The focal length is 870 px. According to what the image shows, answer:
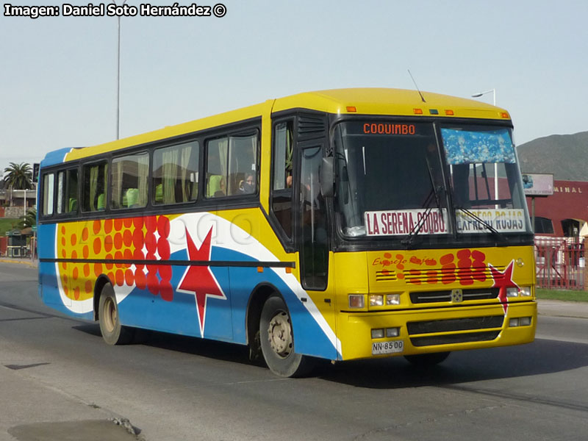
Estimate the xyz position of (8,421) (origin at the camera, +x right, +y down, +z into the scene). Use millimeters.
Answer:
(-2500, 1760, 7648)

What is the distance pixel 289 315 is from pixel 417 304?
164cm

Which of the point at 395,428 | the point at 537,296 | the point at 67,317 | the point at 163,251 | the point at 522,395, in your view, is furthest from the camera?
the point at 537,296

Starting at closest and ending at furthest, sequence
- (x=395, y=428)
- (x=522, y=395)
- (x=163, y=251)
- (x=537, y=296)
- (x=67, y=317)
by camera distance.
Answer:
(x=395, y=428) → (x=522, y=395) → (x=163, y=251) → (x=67, y=317) → (x=537, y=296)

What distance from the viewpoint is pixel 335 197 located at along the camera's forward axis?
925cm

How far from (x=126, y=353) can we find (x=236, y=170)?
401 centimetres

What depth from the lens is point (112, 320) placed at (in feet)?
49.7

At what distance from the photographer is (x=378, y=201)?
9211 millimetres

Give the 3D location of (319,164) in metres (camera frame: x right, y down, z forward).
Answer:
(0.28, -0.62, 9.63)

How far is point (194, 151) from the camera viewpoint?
1241cm

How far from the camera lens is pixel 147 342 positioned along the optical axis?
15.1 m

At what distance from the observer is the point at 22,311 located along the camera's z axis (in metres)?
21.6

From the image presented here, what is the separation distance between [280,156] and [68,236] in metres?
7.51

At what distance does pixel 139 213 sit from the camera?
45.8 ft

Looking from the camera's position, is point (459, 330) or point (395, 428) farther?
point (459, 330)

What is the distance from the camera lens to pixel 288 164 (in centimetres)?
1020

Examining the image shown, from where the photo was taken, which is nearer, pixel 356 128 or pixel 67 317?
pixel 356 128

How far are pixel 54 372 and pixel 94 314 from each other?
4458 millimetres

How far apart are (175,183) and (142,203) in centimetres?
123

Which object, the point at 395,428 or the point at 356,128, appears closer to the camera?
the point at 395,428

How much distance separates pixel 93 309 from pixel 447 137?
27.3ft

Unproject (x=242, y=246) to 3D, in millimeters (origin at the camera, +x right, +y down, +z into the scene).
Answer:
(-653, 329, 11008)

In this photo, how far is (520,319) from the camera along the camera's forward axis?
9812 mm
